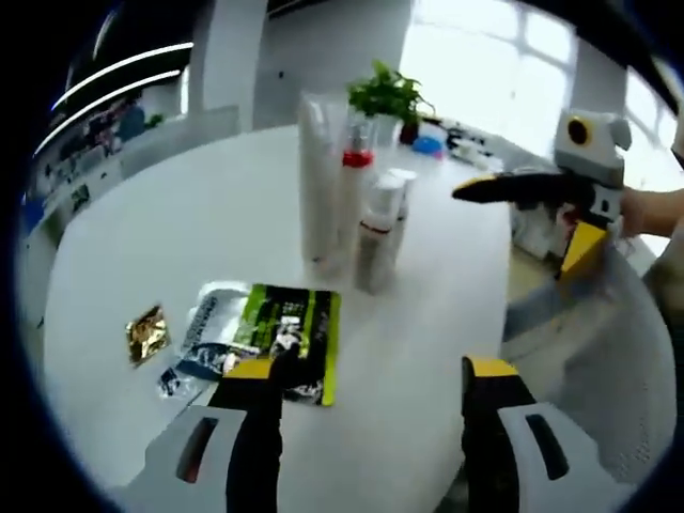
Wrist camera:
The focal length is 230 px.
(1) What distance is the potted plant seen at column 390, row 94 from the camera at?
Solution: ~76.8 cm
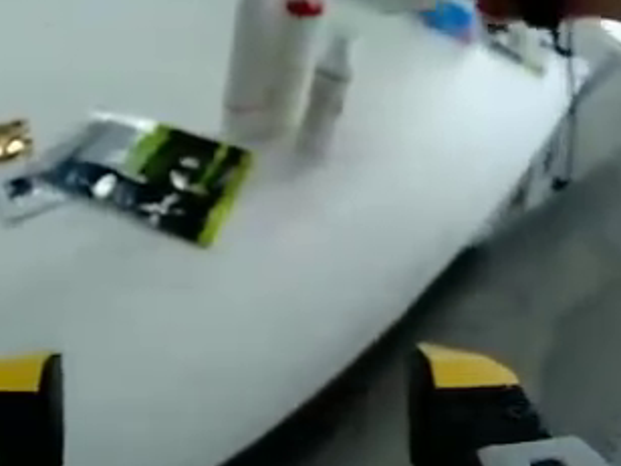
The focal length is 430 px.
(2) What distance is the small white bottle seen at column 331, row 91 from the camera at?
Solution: ~34.8 cm
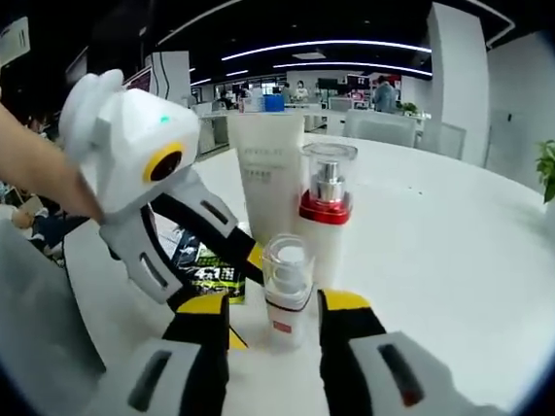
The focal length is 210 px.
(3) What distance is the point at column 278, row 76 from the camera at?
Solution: ~486.5 cm
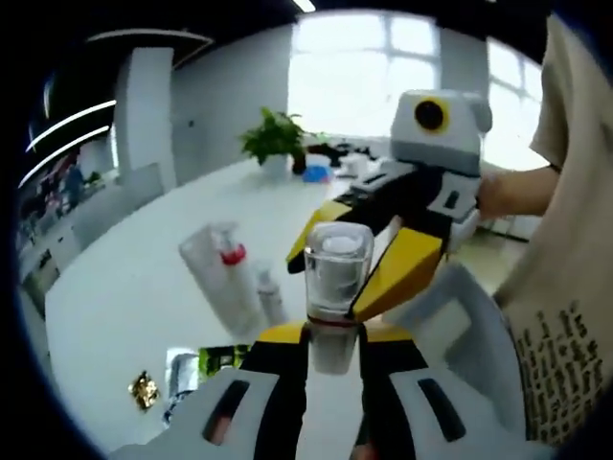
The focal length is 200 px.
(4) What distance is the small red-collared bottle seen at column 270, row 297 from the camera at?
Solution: ~26.3 cm
